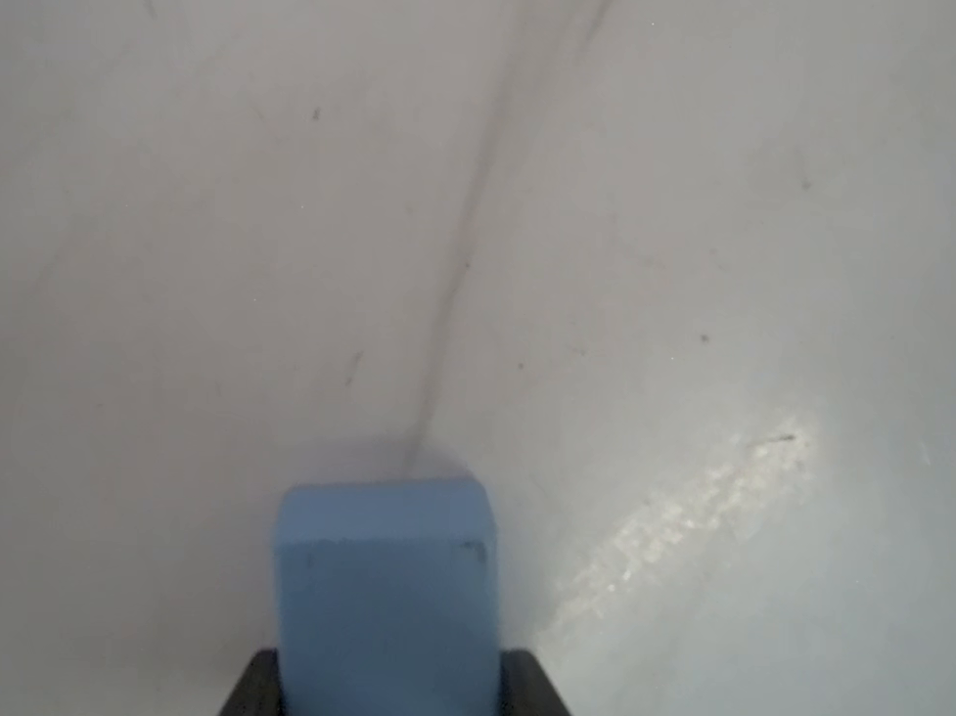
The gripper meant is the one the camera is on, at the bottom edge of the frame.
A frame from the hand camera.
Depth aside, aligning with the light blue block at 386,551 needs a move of 0.1 centimetres left and 2.8 centimetres up.
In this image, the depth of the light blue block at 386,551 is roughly 8.0 centimetres.
